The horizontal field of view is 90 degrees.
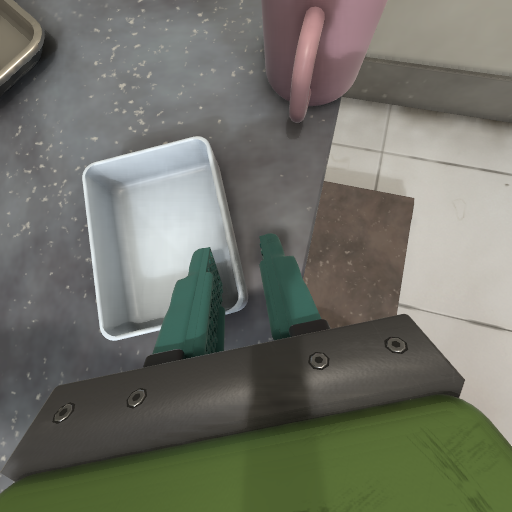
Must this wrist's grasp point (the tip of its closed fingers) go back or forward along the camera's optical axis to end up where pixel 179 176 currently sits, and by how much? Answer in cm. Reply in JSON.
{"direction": "forward", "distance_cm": 4.9}

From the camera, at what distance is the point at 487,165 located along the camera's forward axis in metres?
0.678

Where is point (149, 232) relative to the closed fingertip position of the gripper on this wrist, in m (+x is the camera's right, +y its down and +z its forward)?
(-0.072, -0.021, 0.044)

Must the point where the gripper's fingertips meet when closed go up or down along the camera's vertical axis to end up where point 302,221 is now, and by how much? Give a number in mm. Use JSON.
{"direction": "up", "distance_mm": 29}

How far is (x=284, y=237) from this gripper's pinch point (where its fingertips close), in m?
0.052

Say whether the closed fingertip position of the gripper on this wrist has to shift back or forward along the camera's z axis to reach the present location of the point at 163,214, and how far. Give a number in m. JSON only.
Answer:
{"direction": "forward", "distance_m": 0.045}

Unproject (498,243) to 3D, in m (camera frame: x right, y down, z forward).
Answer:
(0.610, -0.031, 0.642)

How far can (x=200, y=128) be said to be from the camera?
212mm

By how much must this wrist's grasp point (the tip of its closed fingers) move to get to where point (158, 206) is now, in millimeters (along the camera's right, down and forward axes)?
(-67, -42, 47)

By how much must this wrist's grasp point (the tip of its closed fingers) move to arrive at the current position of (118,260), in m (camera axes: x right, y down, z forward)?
(-0.091, 0.000, 0.034)

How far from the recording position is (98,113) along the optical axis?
22.2 cm

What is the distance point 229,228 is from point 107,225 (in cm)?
9.2

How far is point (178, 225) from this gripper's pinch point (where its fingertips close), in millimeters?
71

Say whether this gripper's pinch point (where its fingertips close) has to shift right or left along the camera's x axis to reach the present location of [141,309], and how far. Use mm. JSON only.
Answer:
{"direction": "left", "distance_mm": 74}

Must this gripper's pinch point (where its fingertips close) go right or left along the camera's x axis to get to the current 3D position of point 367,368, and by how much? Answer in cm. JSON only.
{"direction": "right", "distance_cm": 3.3}

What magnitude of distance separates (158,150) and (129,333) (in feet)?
0.395

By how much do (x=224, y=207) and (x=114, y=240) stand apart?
0.294ft

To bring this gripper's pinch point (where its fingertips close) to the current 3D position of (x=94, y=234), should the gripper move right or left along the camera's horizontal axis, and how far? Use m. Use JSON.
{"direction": "left", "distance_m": 0.096}

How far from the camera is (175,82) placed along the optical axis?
222mm

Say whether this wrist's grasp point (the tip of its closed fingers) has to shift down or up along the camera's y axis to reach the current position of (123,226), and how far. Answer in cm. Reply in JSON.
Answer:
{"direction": "up", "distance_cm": 2.6}
